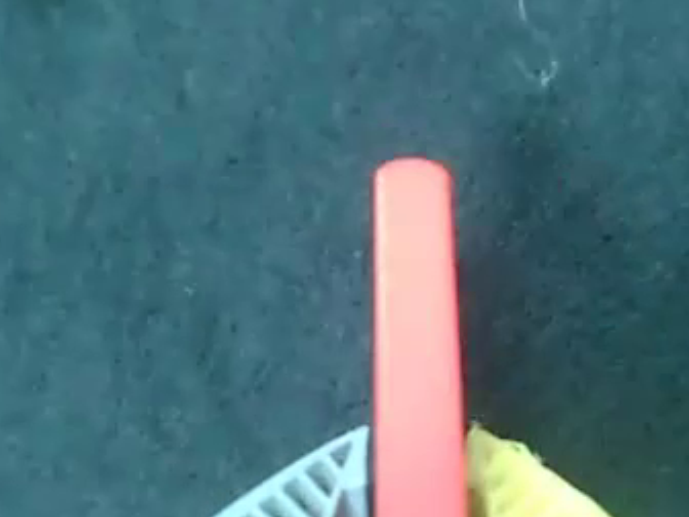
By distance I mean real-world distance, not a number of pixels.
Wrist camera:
Prompt: What distance is there between pixel x=419, y=17 and pixel x=497, y=429?
Response: 6.6 cm.

Prompt: Guess how far pixel x=419, y=17 is from the lens.
Response: 14.1 cm.

Prompt: Which of pixel x=437, y=341 and pixel x=493, y=337 is at the front, depth-wise?
Response: Pixel x=437, y=341.

Prompt: Is the camera more than 9 cm away from pixel x=187, y=83? Return a boolean.
Response: True

Prompt: Estimate, in the real 3D scene, the distance from pixel x=493, y=337 to pixel x=187, y=83.
Response: 6.1 cm.

Prompt: Compute the depth of pixel x=614, y=175 in camera coordinates.
Response: 14.2 cm.

